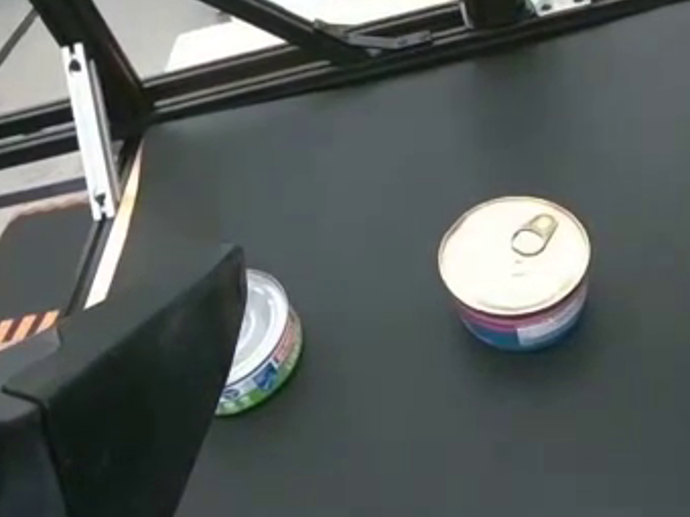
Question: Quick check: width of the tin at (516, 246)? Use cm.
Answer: Just about 8.0 cm.

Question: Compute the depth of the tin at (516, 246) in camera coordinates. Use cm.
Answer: 38.0 cm or so.

